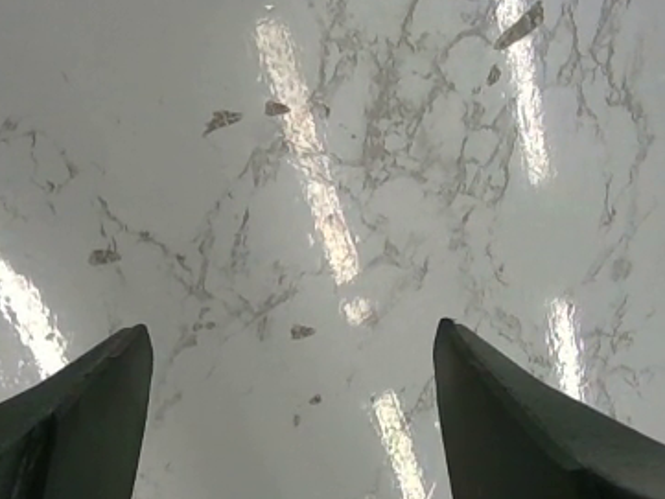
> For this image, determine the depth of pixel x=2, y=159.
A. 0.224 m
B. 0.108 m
A
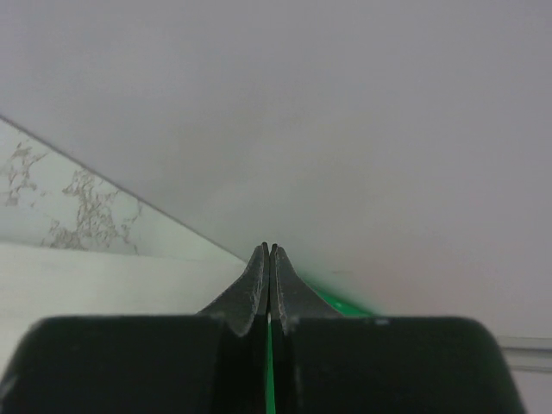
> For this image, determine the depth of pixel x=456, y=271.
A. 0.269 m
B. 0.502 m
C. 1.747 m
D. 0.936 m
A
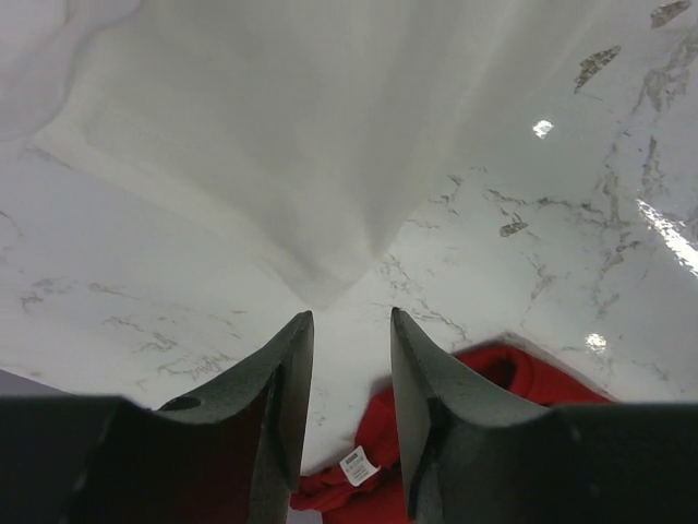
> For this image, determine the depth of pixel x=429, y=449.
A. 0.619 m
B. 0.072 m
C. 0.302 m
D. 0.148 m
B
